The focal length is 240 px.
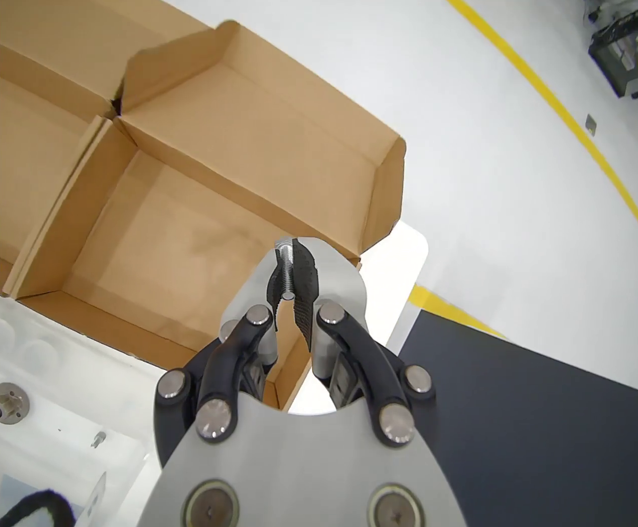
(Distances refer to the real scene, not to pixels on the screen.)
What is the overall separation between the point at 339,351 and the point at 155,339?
0.304 m

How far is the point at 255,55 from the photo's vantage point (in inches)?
13.38

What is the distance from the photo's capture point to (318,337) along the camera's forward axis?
3.43 inches

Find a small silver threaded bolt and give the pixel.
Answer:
[285, 275]

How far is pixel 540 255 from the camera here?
1.449m

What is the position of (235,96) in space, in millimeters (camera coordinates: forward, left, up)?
(313, 117, 229)

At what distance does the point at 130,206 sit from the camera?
0.943 feet

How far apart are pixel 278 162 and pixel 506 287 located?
161.5 cm

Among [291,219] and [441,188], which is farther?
[441,188]

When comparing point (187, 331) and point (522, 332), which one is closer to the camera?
point (187, 331)

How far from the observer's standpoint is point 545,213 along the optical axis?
4.648 feet

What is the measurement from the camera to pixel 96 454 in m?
0.295

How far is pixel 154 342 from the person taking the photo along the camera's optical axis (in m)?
0.284

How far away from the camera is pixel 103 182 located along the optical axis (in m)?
0.258

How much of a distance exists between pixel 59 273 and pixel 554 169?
2.148 m

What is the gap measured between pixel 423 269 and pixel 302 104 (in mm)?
1084

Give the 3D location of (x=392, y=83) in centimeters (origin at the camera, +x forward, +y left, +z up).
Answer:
(110.3, -34.2, 85.2)

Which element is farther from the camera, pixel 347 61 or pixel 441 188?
pixel 441 188
